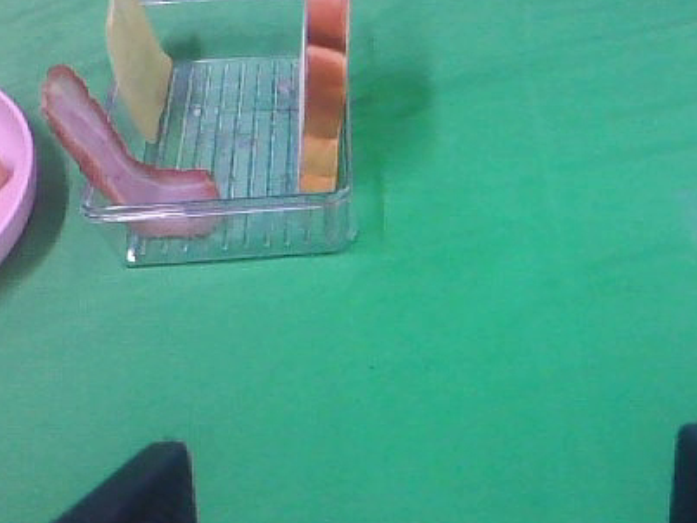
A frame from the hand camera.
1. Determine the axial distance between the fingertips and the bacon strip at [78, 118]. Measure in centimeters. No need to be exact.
About 33 cm
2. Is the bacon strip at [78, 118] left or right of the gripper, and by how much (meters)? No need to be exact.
0.16 m left
